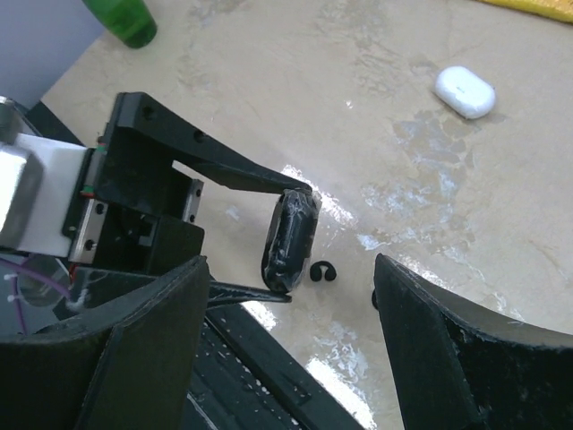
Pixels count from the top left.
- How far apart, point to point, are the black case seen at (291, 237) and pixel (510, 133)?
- about 29.2 centimeters
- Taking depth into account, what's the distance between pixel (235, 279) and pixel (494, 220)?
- about 27.5 centimeters
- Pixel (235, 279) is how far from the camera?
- about 39.2 centimeters
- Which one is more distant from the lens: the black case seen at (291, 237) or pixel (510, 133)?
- pixel (510, 133)
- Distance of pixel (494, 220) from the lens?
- about 34.4 centimeters
